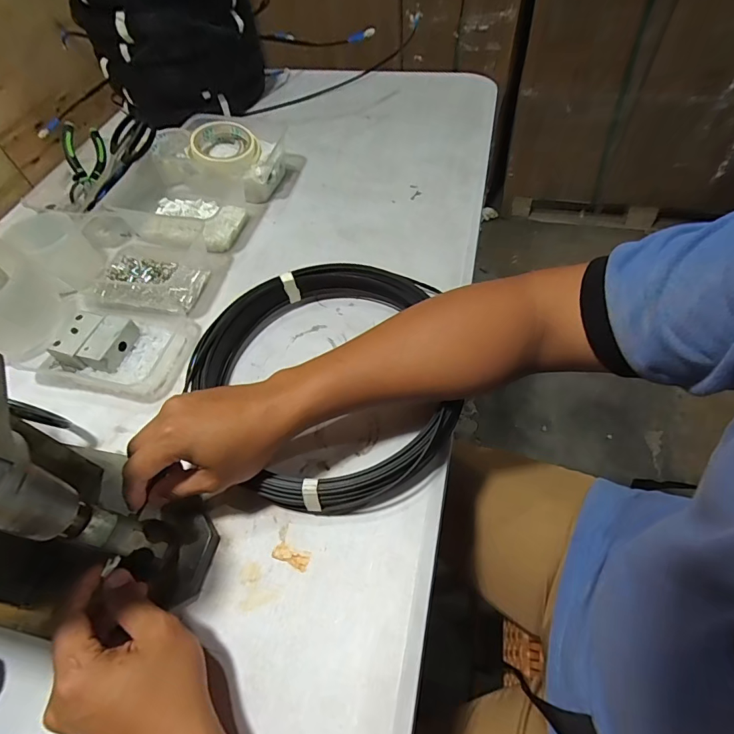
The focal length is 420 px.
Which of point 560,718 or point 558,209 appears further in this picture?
point 558,209

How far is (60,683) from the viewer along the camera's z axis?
0.25 meters

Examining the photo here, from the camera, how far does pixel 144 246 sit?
60.6cm

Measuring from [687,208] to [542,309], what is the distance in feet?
4.87

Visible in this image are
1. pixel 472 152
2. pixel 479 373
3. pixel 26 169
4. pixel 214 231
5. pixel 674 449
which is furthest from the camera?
pixel 674 449

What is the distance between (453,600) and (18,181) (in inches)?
48.37

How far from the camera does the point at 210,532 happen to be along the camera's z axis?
1.218ft

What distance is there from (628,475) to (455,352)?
1034mm

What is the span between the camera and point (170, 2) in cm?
60.0

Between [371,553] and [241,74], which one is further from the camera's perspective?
[241,74]

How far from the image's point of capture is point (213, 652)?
0.33 m

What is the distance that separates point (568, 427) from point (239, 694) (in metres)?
1.06

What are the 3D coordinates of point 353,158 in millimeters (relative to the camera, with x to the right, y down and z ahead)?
(-23, -355, 711)

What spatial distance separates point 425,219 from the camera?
1.994ft

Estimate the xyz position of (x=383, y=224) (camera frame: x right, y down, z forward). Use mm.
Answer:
(24, -209, 613)

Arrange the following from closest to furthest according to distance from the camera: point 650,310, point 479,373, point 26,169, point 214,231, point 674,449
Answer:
1. point 650,310
2. point 479,373
3. point 214,231
4. point 26,169
5. point 674,449

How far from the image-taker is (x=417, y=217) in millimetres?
610

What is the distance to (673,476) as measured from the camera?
107.9cm

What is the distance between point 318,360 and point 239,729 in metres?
0.28

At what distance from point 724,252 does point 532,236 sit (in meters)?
1.49

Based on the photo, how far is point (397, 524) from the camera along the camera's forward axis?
36.6cm

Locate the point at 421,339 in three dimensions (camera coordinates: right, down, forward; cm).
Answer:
(4.6, -2.3, 34.8)

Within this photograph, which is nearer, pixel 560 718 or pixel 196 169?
pixel 560 718
